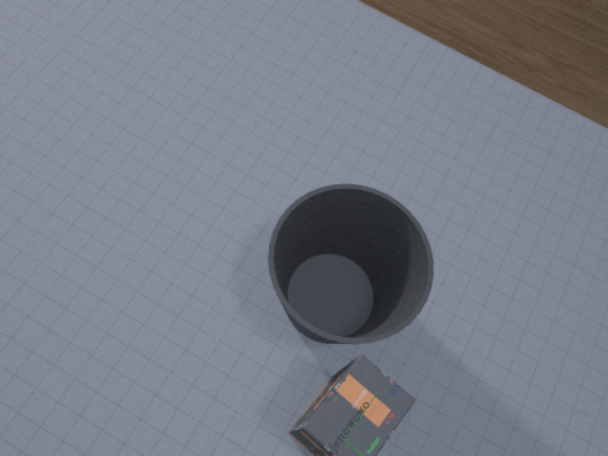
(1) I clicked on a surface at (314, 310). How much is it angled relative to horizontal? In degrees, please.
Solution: 0
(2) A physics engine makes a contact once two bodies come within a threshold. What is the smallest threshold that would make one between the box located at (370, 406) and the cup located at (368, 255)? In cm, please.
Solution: 0.6
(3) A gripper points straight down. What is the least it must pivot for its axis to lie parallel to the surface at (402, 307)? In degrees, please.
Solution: 10
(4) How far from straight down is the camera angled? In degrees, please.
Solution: 22
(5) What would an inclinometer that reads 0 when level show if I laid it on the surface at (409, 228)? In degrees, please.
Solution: 79
